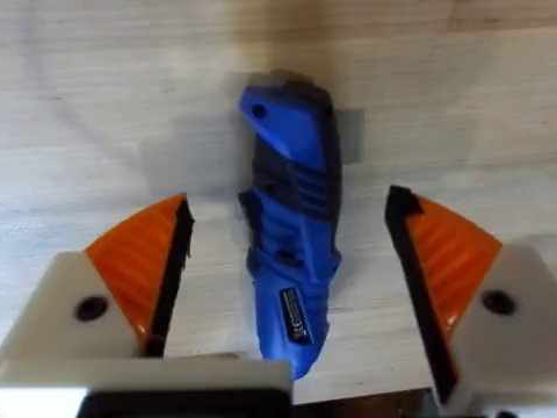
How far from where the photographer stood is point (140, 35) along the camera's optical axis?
205 millimetres

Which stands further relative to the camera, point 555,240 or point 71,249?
point 555,240

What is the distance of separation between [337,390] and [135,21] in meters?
0.309

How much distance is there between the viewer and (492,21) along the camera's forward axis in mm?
219

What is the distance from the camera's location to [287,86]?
21.5cm

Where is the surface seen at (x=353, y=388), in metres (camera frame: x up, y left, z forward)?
(-0.150, -0.063, 0.356)

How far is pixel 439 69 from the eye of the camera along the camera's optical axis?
22.9 centimetres

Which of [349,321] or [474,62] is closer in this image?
[474,62]

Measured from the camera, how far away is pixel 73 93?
215 mm

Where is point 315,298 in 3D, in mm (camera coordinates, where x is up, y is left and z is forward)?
(-52, -21, 247)

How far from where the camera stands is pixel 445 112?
24.2 cm

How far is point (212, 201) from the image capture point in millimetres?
254

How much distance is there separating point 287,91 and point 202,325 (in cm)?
17.9

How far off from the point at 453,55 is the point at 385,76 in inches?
1.48

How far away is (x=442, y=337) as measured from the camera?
9.9 centimetres

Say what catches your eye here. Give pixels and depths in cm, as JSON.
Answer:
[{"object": "screwdriver", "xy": [290, 249], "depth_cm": 22.9}]

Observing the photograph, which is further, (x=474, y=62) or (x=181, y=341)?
(x=181, y=341)

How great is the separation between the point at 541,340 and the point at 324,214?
13.6 centimetres
